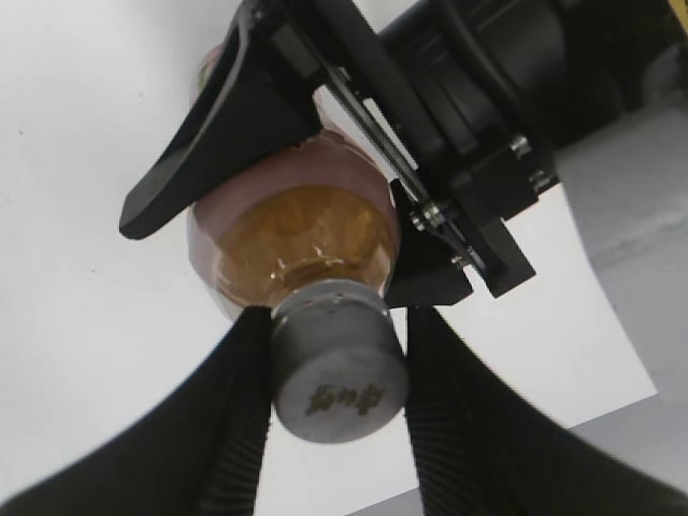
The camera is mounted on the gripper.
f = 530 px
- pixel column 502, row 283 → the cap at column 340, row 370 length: 4.4 inches
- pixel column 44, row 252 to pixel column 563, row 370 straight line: 16.5 inches
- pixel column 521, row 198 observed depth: 5.1 inches
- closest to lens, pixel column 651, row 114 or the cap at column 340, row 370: pixel column 651, row 114
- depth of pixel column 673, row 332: 3.7 inches
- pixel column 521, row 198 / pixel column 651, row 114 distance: 1.9 inches
